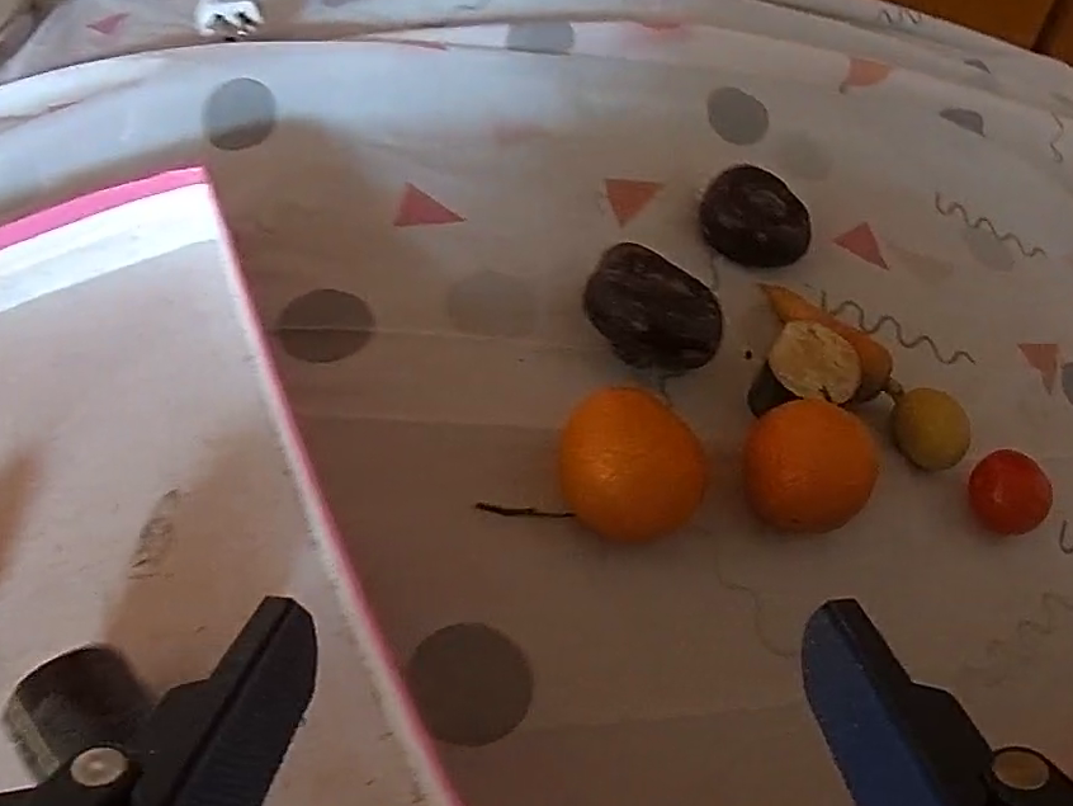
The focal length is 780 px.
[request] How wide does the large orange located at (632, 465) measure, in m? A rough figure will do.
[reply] 0.04
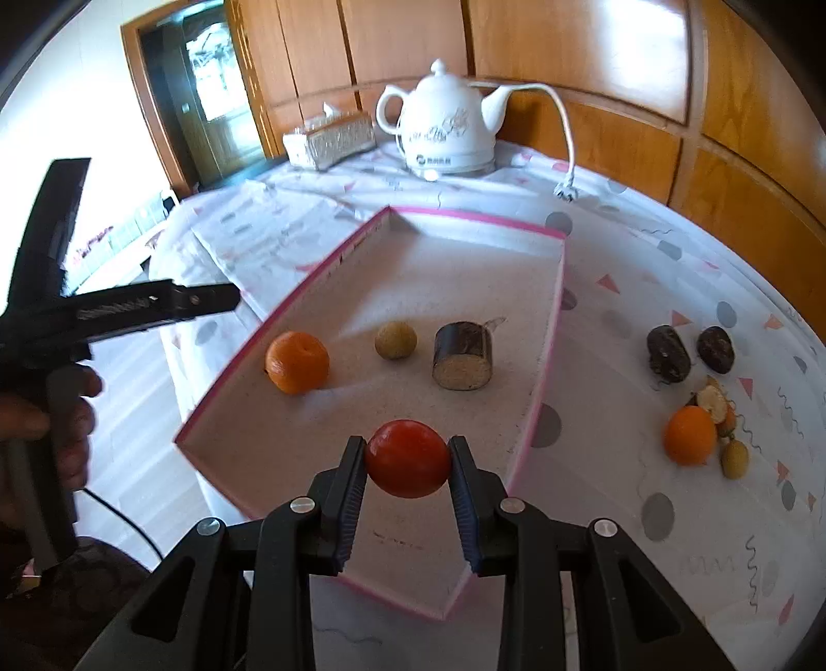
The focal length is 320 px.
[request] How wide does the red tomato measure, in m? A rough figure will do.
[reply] 0.03
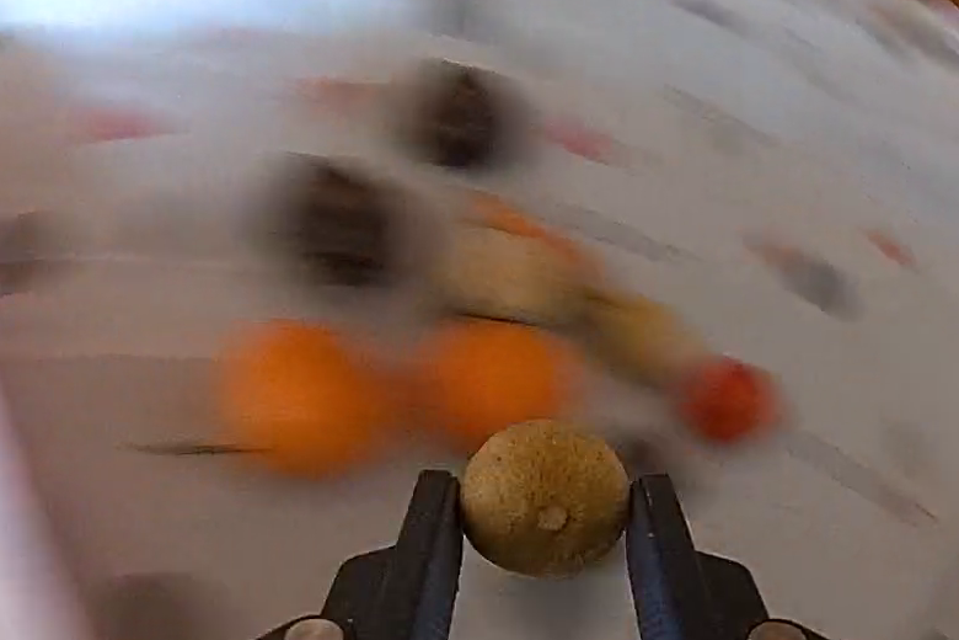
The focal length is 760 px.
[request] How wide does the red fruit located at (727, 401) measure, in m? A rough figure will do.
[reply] 0.03
